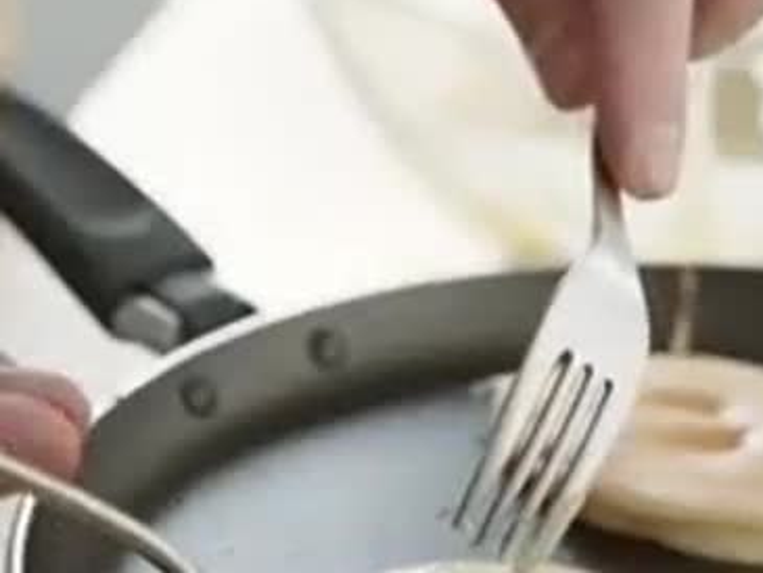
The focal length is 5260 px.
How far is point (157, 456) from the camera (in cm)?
107.5
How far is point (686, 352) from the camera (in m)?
1.148
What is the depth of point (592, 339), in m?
1.038
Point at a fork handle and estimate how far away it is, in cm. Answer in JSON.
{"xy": [605, 195], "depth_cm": 102.0}
